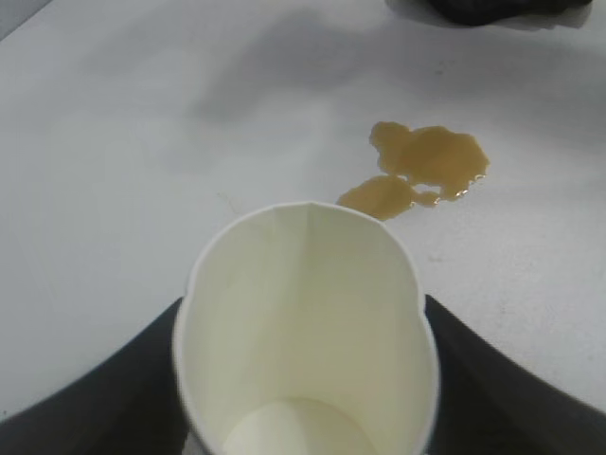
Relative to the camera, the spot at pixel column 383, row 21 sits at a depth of 337 millimeters.
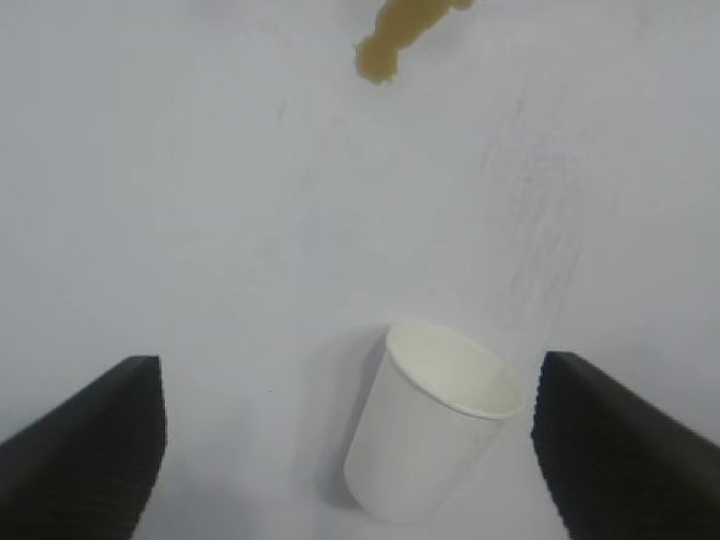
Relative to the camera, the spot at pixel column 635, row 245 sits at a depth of 322 millimeters.
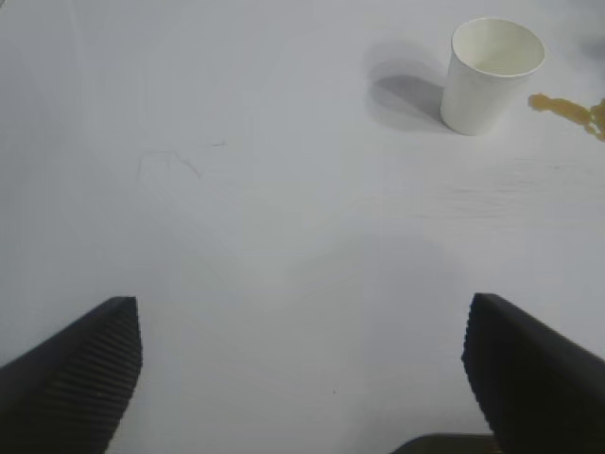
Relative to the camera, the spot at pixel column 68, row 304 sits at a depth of 356 millimeters.
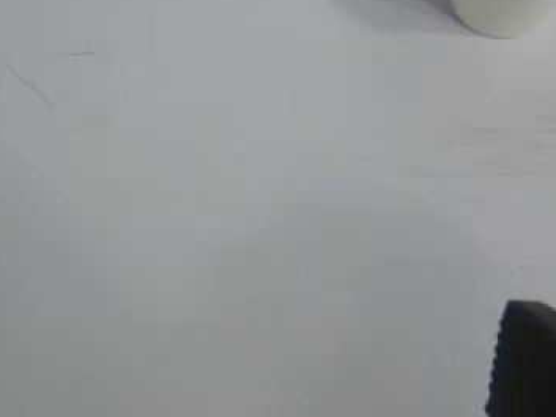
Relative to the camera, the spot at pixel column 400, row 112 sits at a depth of 422 millimeters.
